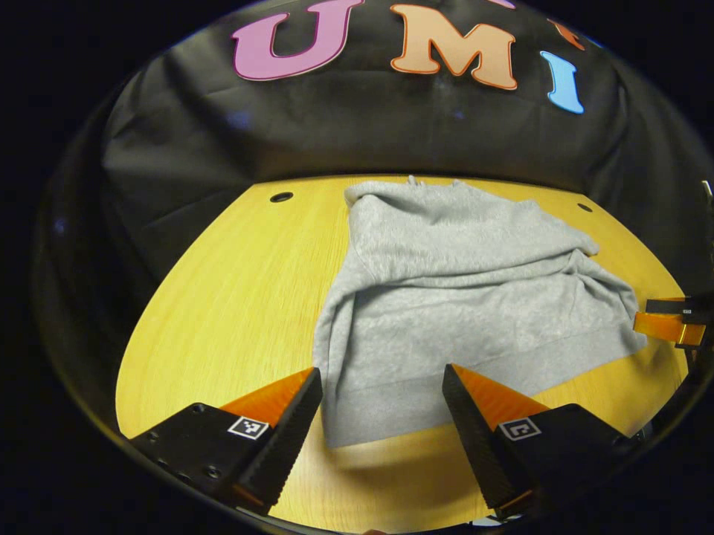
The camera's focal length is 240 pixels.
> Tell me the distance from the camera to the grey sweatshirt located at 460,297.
~234 millimeters
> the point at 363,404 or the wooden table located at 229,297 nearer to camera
the point at 363,404
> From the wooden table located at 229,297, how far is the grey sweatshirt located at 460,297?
~273 millimeters
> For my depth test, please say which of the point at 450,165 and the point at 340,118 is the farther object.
the point at 450,165
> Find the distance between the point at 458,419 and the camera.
~92 millimeters
